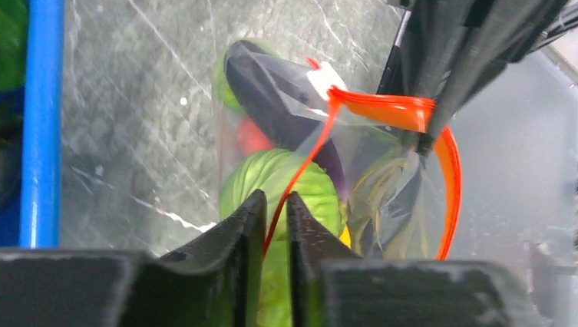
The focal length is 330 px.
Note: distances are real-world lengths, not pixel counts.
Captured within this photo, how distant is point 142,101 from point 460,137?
48.4 centimetres

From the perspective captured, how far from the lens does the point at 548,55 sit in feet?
2.40

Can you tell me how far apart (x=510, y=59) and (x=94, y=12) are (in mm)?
384

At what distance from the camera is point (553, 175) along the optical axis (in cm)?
64.5

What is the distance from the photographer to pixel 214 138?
374 millimetres

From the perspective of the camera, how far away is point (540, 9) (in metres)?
0.14

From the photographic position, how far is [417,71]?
5.53 inches

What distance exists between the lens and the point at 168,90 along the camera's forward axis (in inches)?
14.36

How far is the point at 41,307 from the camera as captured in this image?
0.104 ft

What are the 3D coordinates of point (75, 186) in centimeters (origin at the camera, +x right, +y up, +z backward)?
(-20.0, -2.2, -30.9)

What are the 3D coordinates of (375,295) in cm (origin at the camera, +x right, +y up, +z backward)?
(0.8, -1.3, -3.2)

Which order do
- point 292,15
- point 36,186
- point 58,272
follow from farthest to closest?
point 292,15, point 36,186, point 58,272

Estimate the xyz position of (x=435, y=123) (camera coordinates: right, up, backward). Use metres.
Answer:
(0.057, 0.016, -0.128)

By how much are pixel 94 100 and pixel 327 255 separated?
33.6 cm

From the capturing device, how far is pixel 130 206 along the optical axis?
32.5 centimetres

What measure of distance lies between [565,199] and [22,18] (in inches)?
33.79

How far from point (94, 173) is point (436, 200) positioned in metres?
0.44

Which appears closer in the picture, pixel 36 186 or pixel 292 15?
pixel 36 186

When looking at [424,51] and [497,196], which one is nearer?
[424,51]

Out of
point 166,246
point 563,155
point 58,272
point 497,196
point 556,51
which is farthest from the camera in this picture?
point 556,51

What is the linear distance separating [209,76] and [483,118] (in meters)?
0.48

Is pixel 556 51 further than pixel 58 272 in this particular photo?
Yes

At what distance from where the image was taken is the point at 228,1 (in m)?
0.42
